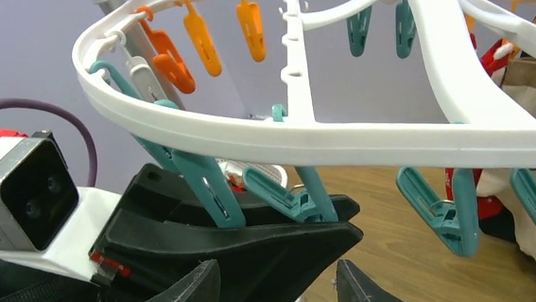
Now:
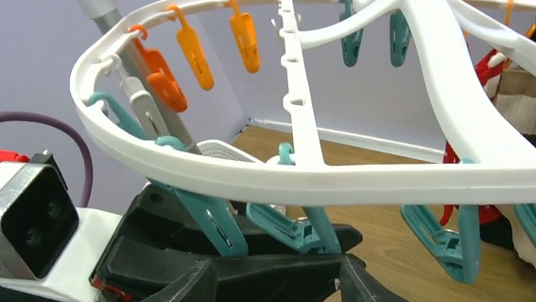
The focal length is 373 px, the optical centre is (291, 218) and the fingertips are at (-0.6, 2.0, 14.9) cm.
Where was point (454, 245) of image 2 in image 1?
[451, 217]
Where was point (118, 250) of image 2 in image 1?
[117, 220]
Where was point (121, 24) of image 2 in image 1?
[127, 5]
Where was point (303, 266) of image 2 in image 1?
[300, 234]
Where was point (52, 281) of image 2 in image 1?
[52, 253]
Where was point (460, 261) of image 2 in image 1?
[458, 232]
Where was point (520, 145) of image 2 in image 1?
[513, 111]
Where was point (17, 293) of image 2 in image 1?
[18, 269]
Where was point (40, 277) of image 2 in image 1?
[40, 249]
